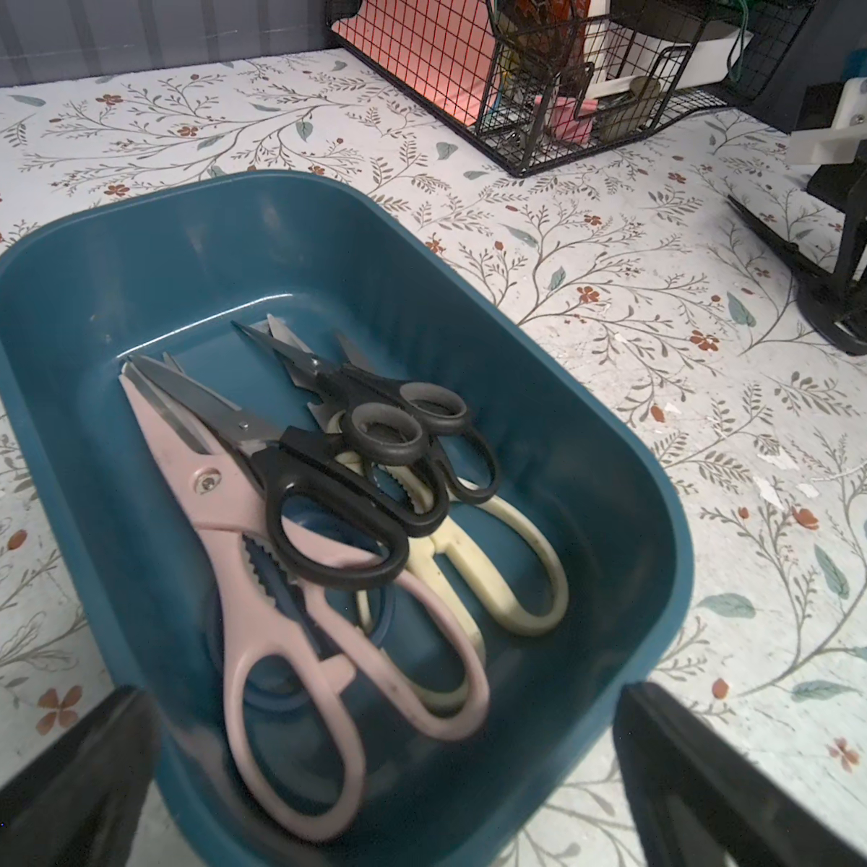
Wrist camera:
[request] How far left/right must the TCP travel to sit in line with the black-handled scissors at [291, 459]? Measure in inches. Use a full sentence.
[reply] The lateral offset of the black-handled scissors at [291, 459] from the gripper fingertips is 1.3 in to the left.
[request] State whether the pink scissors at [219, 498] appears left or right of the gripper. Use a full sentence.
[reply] Measured against the claw, the pink scissors at [219, 498] lies left.
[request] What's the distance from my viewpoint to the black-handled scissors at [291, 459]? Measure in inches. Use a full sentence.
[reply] The range from the camera to the black-handled scissors at [291, 459] is 7.4 in.
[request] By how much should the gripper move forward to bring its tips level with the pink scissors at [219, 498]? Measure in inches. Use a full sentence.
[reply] The axial distance from the jaws to the pink scissors at [219, 498] is 3.7 in.
